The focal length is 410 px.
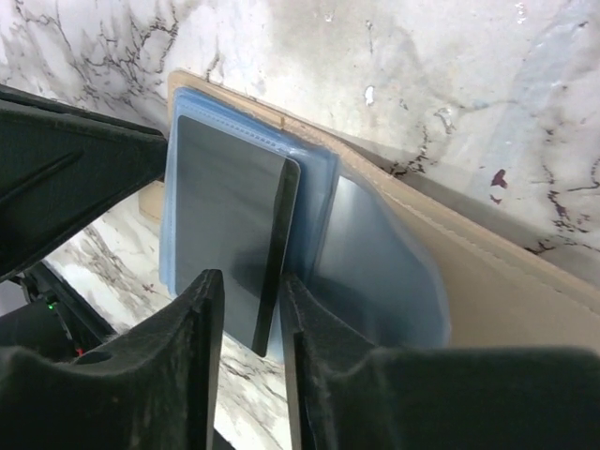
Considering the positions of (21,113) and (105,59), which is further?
(105,59)

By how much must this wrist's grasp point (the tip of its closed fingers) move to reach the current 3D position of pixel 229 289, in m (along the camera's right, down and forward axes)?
(-0.009, 0.005, 0.008)

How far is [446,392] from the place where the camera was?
0.032m

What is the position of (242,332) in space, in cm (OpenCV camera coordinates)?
(-2.3, 4.2, 15.9)

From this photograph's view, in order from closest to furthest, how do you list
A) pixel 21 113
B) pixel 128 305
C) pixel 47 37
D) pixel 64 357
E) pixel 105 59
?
pixel 21 113
pixel 105 59
pixel 47 37
pixel 128 305
pixel 64 357

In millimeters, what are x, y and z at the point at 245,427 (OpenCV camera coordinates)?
(-31, 112, 222)

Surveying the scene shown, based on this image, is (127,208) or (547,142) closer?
(547,142)

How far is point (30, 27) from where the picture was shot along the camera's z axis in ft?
0.709

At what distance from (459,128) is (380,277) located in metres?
0.047

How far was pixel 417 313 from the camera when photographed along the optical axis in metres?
0.119

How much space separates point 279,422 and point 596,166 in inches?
6.72

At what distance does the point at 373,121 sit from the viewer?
114mm

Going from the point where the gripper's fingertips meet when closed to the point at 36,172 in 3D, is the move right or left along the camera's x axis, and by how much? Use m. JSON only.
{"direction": "left", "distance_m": 0.074}

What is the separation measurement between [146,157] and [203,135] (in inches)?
1.19

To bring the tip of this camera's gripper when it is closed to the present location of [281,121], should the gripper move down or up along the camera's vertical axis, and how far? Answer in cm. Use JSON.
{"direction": "up", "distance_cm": 5.3}

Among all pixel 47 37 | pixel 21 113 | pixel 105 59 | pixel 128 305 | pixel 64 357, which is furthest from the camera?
pixel 64 357

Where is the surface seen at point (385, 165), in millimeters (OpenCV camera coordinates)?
(24, -17, 116)

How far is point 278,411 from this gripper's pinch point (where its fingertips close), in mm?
85

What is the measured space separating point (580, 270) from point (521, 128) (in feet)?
0.114

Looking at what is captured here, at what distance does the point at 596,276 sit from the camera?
0.095 meters

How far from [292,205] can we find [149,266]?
13.4 cm

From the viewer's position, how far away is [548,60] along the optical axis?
0.086 m

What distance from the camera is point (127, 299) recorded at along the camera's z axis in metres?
0.263

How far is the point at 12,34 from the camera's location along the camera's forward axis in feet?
0.761

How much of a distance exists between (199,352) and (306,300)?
0.031 meters

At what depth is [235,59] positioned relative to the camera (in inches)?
5.32
